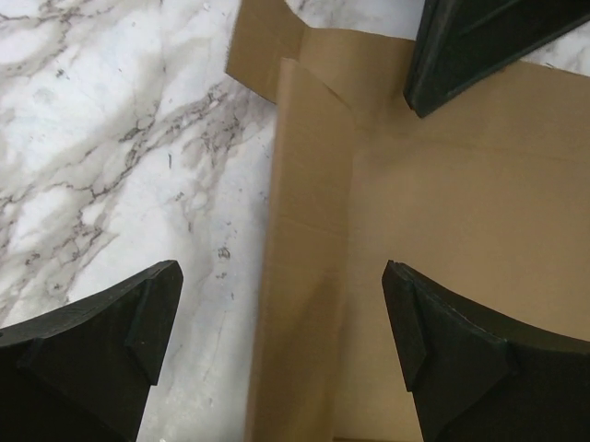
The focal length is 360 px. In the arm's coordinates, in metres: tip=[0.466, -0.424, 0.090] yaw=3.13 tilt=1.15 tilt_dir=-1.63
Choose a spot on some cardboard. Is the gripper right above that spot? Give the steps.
Cardboard: pixel (470, 193)
Going straight down, the gripper lands at: (281, 271)
Gap right in the picture ≈ 0.122 m
Gap up in the picture ≈ 0.058 m
Picture right, in the arm's axes = (cos(yaw), sin(yaw)) = (cos(3.13), sin(3.13)) = (-1.000, 0.012)
Picture up, in the arm's axes = (-sin(yaw), cos(yaw)) = (-0.012, -1.000)
Move = gap right × picture right + gap up × picture up = 0.122 × (-1.000, 0.012) + 0.058 × (-0.012, -1.000) = (-0.123, -0.057) m
New position = tip + move = (0.466, -0.424) + (-0.123, -0.057) = (0.343, -0.481) m
Length of the move = √((-0.123)² + (-0.057)²) = 0.136 m
Lined up (within 0.02 m)? 0.136 ≥ 0.02, so no
